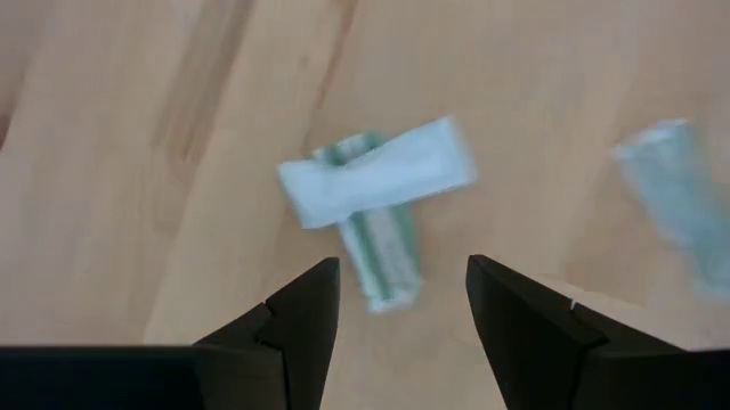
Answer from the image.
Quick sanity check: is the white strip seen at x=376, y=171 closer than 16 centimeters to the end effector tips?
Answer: yes
